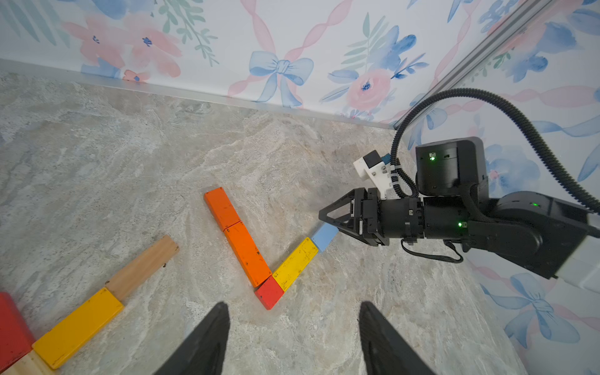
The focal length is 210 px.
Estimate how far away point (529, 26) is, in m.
0.485
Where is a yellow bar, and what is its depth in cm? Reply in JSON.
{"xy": [77, 326], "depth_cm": 20.3}
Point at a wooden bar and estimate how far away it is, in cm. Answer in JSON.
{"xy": [142, 266], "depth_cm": 24.6}
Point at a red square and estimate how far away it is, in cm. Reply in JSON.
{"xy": [268, 292], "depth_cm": 29.6}
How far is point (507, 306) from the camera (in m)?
0.550
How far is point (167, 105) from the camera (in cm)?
37.0
